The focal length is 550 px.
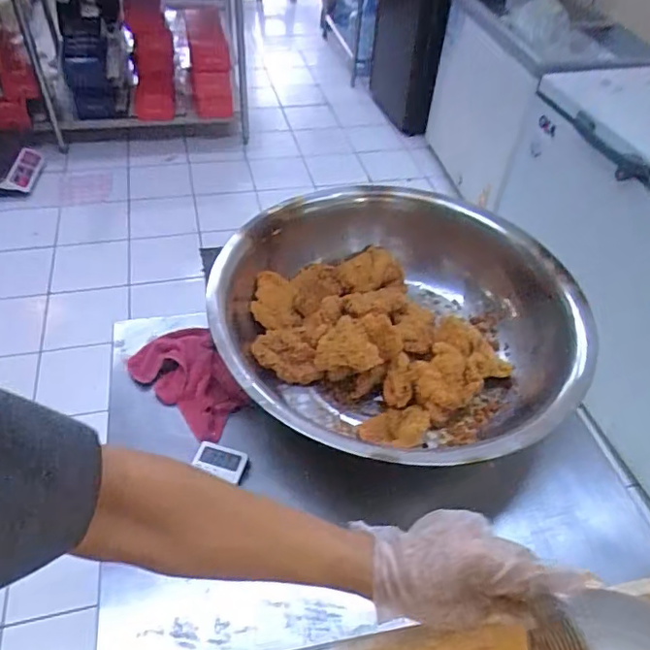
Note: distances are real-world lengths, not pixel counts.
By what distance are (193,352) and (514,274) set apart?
547 millimetres

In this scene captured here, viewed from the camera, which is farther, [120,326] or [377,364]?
[120,326]

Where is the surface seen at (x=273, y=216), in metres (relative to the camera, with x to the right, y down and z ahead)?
(-0.094, -0.195, 0.992)

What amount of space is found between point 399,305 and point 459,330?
0.425ft

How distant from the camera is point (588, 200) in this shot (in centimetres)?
185.3

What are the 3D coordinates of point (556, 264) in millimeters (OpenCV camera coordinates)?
(370, -97, 880)

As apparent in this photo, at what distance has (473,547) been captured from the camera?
44.7 cm

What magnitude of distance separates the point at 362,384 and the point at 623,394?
152.8 cm

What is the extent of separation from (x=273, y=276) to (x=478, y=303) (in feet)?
1.210

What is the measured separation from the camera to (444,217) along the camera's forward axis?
0.990 metres

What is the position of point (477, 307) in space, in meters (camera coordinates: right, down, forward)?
(0.274, -0.032, 0.986)

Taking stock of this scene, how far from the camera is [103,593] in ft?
2.119

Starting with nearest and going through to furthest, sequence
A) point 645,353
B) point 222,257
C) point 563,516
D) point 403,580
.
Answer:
1. point 403,580
2. point 563,516
3. point 222,257
4. point 645,353

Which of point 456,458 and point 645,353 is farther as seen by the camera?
point 645,353

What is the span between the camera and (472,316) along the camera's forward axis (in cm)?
100.1

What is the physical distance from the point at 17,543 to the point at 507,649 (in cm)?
49.3

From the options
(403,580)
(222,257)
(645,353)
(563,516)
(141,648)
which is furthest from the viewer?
(645,353)

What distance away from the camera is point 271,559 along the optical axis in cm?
42.8

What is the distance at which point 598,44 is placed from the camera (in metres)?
2.015

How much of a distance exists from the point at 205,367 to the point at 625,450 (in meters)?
1.745

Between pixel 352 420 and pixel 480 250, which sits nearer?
pixel 352 420

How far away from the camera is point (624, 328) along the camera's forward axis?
1.954m

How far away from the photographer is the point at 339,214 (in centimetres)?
102.0
